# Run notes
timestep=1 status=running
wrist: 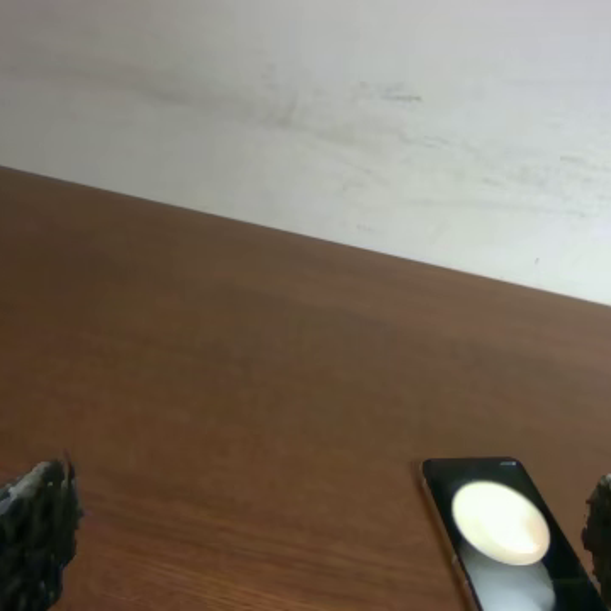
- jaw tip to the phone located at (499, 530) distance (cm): 25
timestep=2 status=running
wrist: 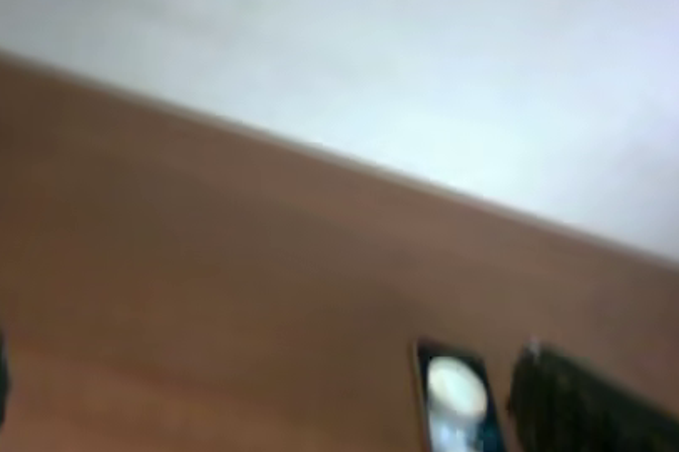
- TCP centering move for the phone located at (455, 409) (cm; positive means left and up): (-16, -31)
